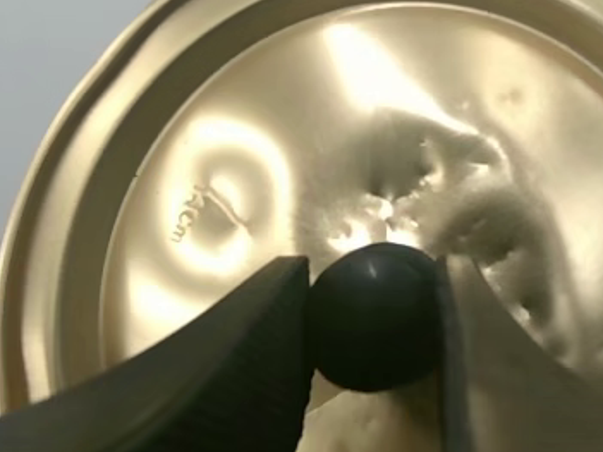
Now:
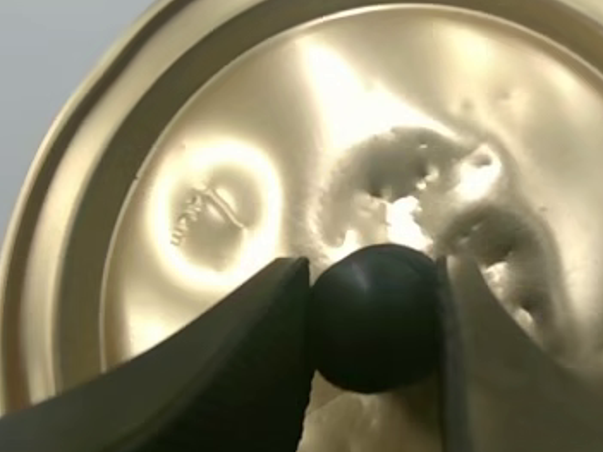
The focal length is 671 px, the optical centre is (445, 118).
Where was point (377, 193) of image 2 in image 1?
moved
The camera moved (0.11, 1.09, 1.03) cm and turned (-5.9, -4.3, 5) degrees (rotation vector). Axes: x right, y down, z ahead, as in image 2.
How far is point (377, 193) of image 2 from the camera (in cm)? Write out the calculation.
Same point in image 1: it moved, so can't triangulate
Depth by eye ≈ 14.2 cm
